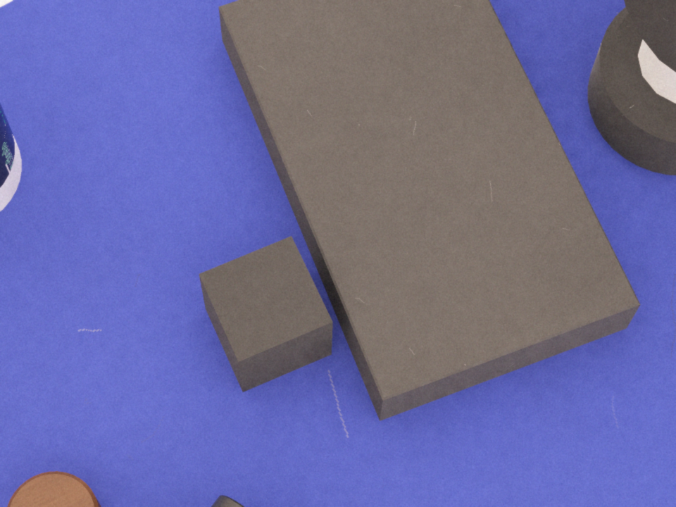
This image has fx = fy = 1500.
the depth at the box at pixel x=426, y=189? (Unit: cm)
56.2 centimetres
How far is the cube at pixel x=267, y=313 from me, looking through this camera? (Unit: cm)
53.3 centimetres
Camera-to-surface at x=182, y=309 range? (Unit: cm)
57.1 centimetres
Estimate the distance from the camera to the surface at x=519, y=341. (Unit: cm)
53.9 centimetres
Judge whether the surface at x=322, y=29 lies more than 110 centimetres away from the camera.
no
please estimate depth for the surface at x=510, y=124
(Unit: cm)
57.3 centimetres
